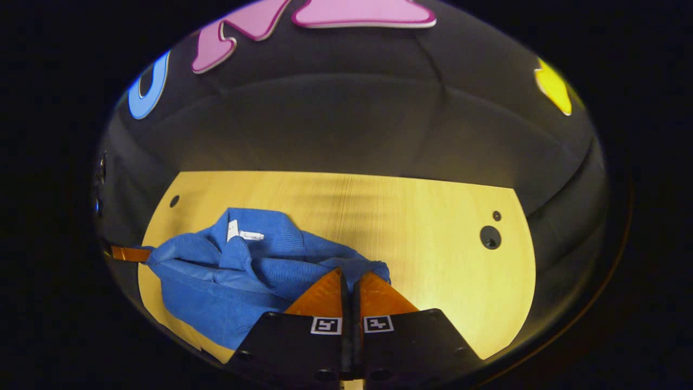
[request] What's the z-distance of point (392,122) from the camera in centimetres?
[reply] 22.6 centimetres
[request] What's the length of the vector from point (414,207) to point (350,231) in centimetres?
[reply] 12.5 centimetres
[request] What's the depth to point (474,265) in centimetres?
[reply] 20.7 centimetres
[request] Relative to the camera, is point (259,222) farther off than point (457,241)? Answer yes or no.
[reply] yes
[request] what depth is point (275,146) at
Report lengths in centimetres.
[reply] 30.5 centimetres
